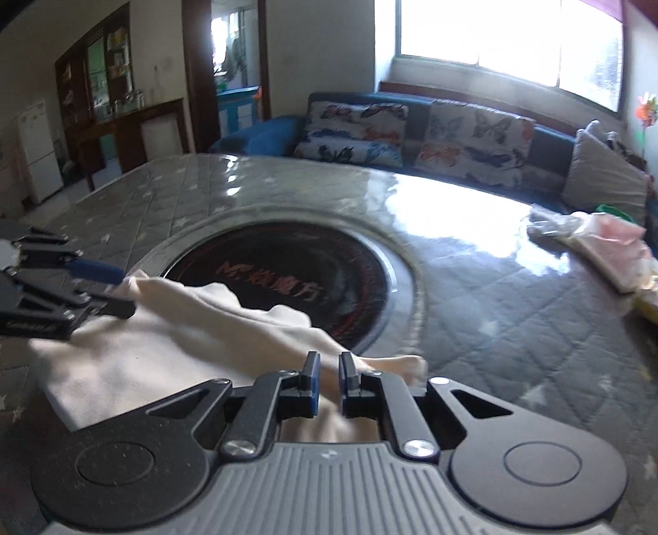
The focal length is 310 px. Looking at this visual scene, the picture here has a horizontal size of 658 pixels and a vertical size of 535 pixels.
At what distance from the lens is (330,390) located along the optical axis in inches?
5.87

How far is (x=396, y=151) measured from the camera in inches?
61.13

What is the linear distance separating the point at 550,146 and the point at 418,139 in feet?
2.655

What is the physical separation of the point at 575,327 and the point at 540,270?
0.297ft

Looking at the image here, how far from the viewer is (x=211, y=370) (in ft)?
0.550

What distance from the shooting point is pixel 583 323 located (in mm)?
224

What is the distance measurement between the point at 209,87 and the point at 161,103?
1.511 ft

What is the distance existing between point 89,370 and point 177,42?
9.655ft

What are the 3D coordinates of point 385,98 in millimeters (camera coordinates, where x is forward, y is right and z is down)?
(1553, 333, -1106)

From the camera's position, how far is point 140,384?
146 millimetres

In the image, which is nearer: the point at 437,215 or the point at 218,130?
the point at 437,215

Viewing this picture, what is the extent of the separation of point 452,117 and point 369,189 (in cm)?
136.2

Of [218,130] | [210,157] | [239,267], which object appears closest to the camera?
[239,267]

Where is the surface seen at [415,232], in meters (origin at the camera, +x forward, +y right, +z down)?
(0.349, 0.102, -0.063)

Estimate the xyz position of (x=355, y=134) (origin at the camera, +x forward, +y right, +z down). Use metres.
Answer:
(1.587, 0.151, -0.858)

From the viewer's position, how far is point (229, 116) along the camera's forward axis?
2922 mm

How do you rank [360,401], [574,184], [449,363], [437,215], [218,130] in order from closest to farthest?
1. [360,401]
2. [449,363]
3. [437,215]
4. [574,184]
5. [218,130]

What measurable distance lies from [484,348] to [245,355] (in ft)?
0.574

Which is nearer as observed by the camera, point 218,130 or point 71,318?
point 71,318

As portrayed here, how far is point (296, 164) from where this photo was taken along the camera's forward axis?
0.551 m

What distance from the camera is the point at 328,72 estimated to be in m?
1.659

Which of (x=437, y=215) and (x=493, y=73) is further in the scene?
(x=493, y=73)

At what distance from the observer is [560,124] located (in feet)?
4.676
